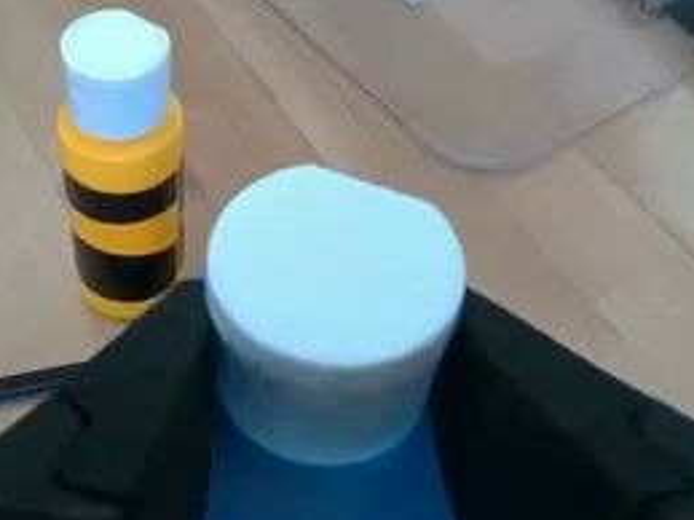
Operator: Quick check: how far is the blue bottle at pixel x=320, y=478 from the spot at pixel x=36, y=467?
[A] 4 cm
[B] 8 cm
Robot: [A] 4 cm
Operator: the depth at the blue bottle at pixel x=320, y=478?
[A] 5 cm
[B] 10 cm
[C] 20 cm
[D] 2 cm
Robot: [B] 10 cm
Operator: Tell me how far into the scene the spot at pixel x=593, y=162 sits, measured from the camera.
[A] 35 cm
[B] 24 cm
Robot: [A] 35 cm
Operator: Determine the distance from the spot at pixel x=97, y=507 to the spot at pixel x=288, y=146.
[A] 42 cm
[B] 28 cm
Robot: [B] 28 cm
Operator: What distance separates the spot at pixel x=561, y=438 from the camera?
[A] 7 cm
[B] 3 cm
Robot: [A] 7 cm
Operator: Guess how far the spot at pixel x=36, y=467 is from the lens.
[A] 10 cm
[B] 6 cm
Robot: [B] 6 cm
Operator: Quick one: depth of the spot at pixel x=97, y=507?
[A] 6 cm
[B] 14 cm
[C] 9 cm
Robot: [A] 6 cm
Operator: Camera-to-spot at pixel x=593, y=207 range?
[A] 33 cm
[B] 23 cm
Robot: [A] 33 cm
